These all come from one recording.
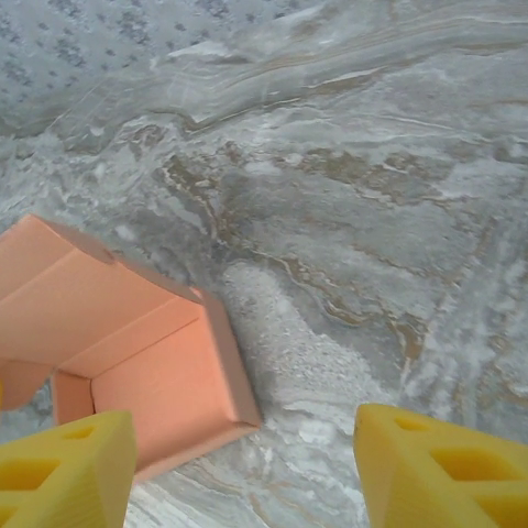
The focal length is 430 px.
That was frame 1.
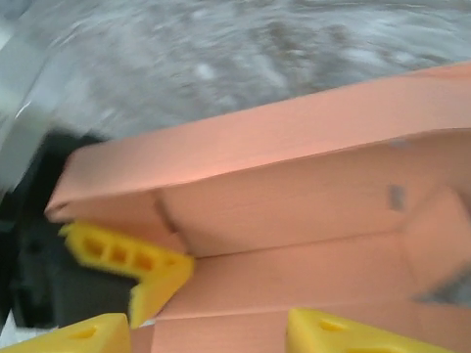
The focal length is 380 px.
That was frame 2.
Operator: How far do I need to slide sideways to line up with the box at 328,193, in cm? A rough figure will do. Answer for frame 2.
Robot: I'd say 6 centimeters right.
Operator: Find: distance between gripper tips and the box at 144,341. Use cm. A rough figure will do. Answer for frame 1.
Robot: About 27 centimeters.
